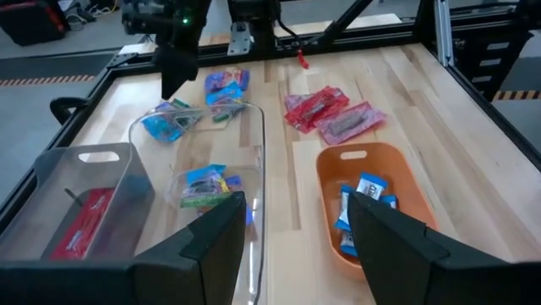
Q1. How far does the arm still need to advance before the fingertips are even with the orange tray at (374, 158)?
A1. 0.233 m.

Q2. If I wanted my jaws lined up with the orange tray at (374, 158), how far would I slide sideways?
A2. Right 0.120 m.

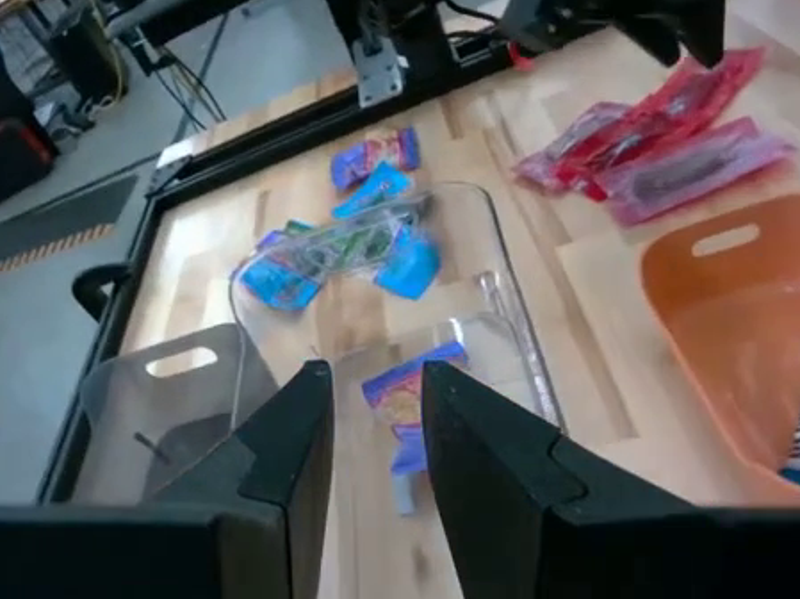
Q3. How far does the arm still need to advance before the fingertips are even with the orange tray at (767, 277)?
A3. 0.203 m.

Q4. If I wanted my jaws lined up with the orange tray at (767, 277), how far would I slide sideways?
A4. Right 0.234 m.

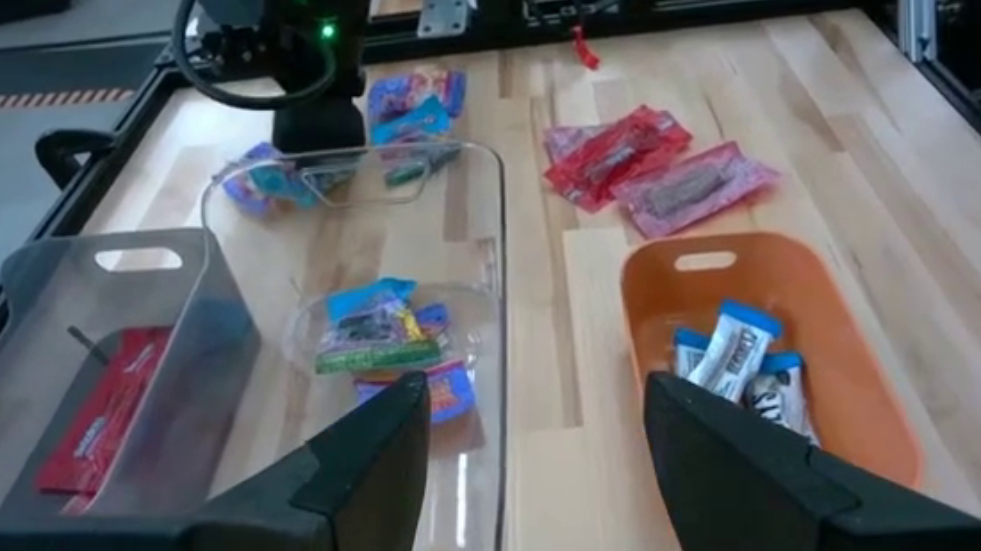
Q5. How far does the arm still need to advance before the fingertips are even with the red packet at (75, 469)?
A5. 0.175 m.

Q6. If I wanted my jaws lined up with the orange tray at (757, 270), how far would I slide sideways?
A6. Right 0.142 m.

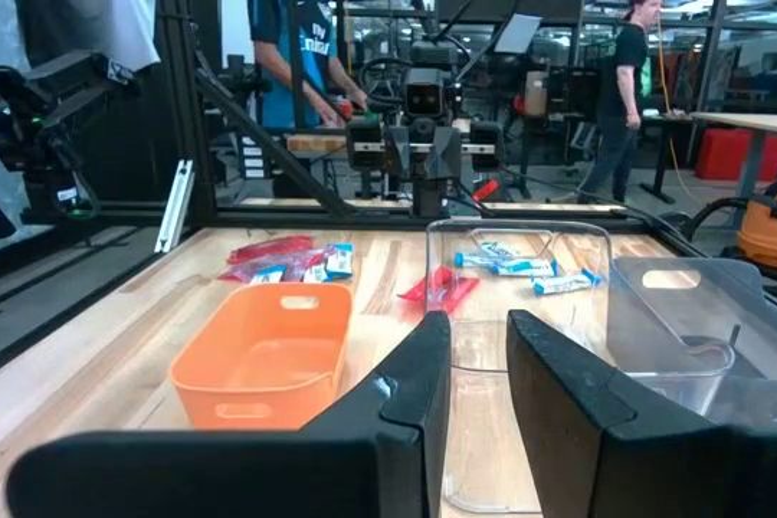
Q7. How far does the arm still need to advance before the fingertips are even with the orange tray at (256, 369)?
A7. 0.234 m.

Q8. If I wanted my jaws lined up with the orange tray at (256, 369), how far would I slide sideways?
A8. Left 0.167 m.

